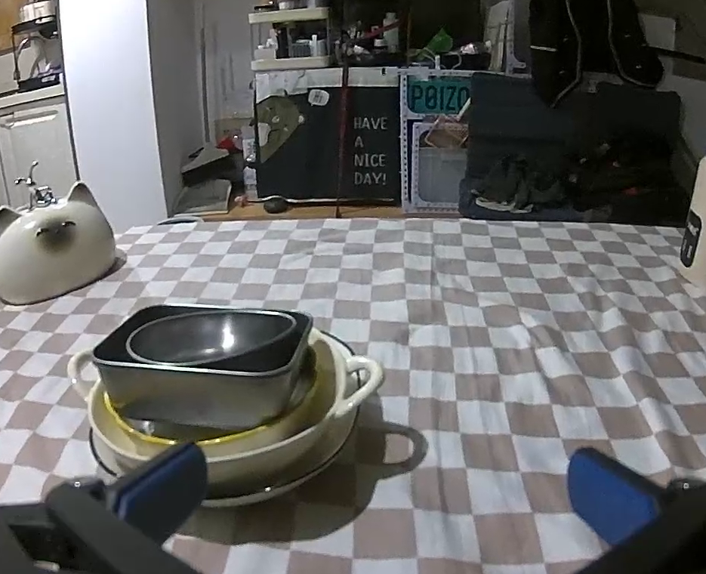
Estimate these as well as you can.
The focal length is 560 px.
**Depth of point (186,204) from the viewer? Round it.**
2.49 m

**need distance point (266,438) to point (407,236)
Round it.**
0.47 m

**So which is further, point (537,38) or point (451,26)?**
point (451,26)

**is point (407,236) nearer to camera compared to point (266,438)
(yes/no)**
no

**Please compute the straight-line distance between point (537,38) and point (186,204). Round it.**
1.66 m

